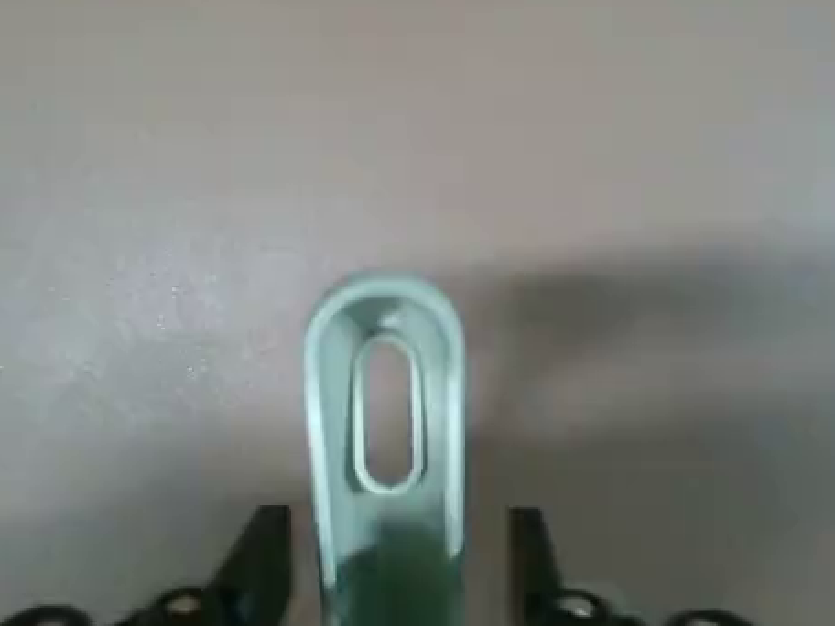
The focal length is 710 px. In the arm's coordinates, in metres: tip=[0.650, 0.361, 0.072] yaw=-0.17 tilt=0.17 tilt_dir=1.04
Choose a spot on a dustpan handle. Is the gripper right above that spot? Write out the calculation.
Dustpan handle: pixel (385, 445)
Where the gripper would land: (401, 540)
Error right in the picture: about -0.006 m
Error up in the picture: about 0.010 m
Picture right, in the arm's axes = (cos(yaw), sin(yaw)) = (cos(-0.17), sin(-0.17)) = (0.986, -0.169)
Picture up, in the arm's axes = (-sin(yaw), cos(yaw)) = (0.169, 0.986)
Move = error right * picture right + error up * picture up = -0.006 * (0.986, -0.169) + 0.010 * (0.169, 0.986) = (-0.004, 0.011) m
Goal = tip + move = (0.650, 0.361) + (-0.004, 0.011) = (0.646, 0.372) m
Length of the move = sqrt((-0.004)^2 + 0.011^2) = 0.012 m
Lined up (within 0.02 m)? 0.012 < 0.02, so yes
